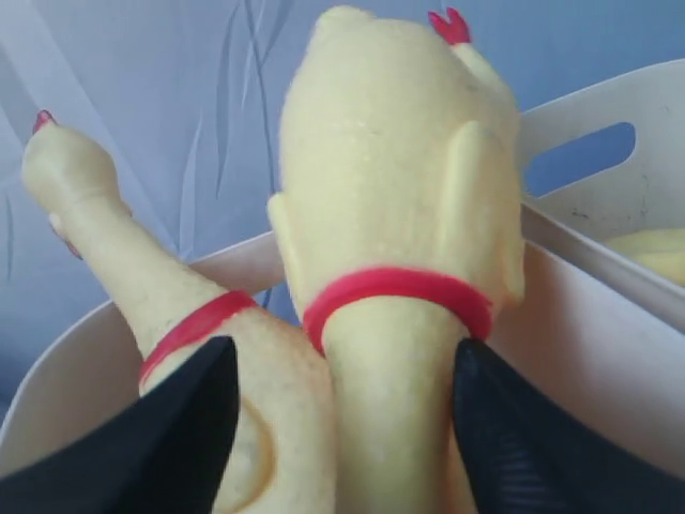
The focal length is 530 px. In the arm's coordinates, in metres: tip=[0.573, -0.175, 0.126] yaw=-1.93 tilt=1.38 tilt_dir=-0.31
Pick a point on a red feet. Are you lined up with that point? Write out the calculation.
Red feet: at (44, 117)
Spot straight below the gripper: (349, 375)
Offset right in the image ≈ -0.134 m
Offset up in the image ≈ 0.149 m
Image right, in the arm's axes = (cos(yaw), sin(yaw)) = (cos(-1.93), sin(-1.93)) = (-0.352, -0.936)
Image up, in the arm's axes = (-sin(yaw), cos(yaw)) = (0.936, -0.352)
Move = offset right × image right + offset up × image up = -0.134 × (-0.352, -0.936) + 0.149 × (0.936, -0.352) = (0.187, 0.073) m
Goal = tip + move = (0.573, -0.175) + (0.187, 0.073) = (0.760, -0.102) m
Length of the move = √(0.187² + 0.073²) = 0.201 m
Lined up (within 0.02 m)? 0.201 ≥ 0.02, so no
